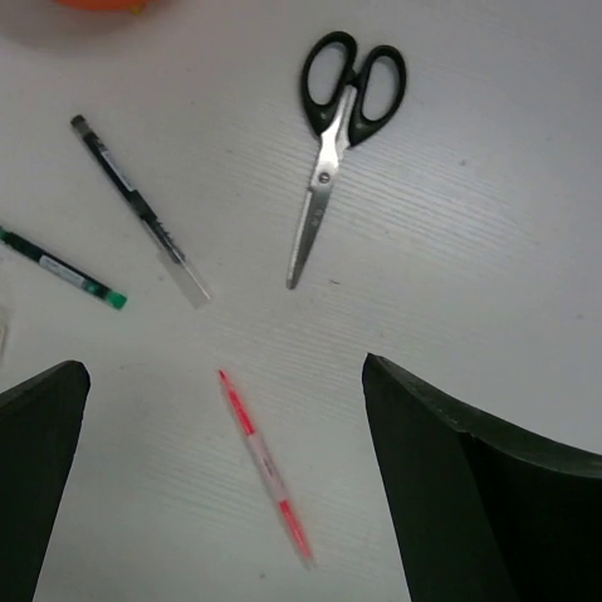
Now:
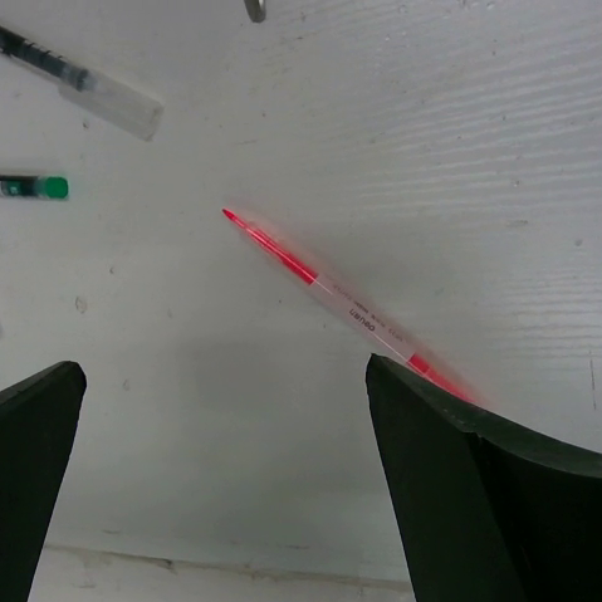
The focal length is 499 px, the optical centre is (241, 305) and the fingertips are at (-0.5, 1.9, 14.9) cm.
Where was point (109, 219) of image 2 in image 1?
[141, 336]
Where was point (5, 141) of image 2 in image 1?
[100, 255]
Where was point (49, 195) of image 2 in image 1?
[113, 303]
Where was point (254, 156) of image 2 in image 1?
[252, 351]
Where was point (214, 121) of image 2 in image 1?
[240, 321]
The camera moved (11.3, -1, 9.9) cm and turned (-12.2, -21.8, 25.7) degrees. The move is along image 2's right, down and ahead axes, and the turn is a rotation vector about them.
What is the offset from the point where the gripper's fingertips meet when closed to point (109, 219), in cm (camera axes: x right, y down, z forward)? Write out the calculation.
Same point in image 1: (141, 336)
Lens distortion: small
Without the rotation = (141, 336) rotated by (12.2, 21.8, -25.7) degrees = (327, 229)
Parallax in x = 327 − 109 = 218 px
Pixels from centre = 327 − 241 = 86 px
Depth = (focal length × move right − pixels from centre × move ahead) ÷ parallax = (499 × 11.3 − 86 × 9.9) ÷ 218 = (5638.7 − 851.4) ÷ 218 = 4787.3 ÷ 218 = 22.0 cm
Right of the camera = (x − centre x) × depth ÷ focal length = (109 − 241) × 22.0 ÷ 499 = -5.8 cm
Down from the camera = (y − centre y) × depth ÷ focal length = (219 − 305) × 22.0 ÷ 499 = -3.8 cm
From the fingertips = (right, down, depth) − fingertips = (-5.8, -3.8, 22.0) − (-0.5, 1.9, 14.9) = (-5.3, -5.7, 7.1) cm
If I closed now, would that point be between the fingertips? no
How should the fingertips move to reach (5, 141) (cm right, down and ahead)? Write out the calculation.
Same point in image 1: (100, 255)
Lens distortion: small
Without the rotation = (100, 255) rotated by (12.2, 21.8, -25.7) degrees = (255, 175)
Parallax in x = 255 − 5 = 250 px
Pixels from centre = 255 − 241 = 14 px
Depth = (focal length × move right − pixels from centre × move ahead) ÷ parallax = (499 × 11.3 − 14 × 9.9) ÷ 250 = (5638.7 − 138.6) ÷ 250 = 5500.1 ÷ 250 = 22.0 cm
Right of the camera = (x − centre x) × depth ÷ focal length = (5 − 241) × 22.0 ÷ 499 = -10.4 cm
Down from the camera = (y − centre y) × depth ÷ focal length = (141 − 305) × 22.0 ÷ 499 = -7.2 cm
From the fingertips = (right, down, depth) − fingertips = (-10.4, -7.2, 22.0) − (-0.5, 1.9, 14.9) = (-9.9, -9.1, 7.1) cm
If I closed now, would that point be between the fingertips? no
